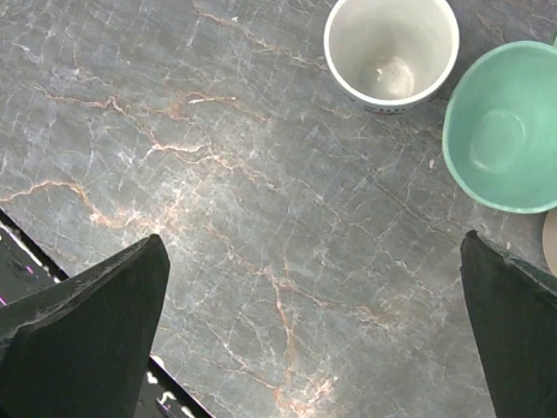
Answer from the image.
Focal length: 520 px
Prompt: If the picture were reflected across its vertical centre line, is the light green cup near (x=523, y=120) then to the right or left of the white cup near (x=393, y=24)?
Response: left

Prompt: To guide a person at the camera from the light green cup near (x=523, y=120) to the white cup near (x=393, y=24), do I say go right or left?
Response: left

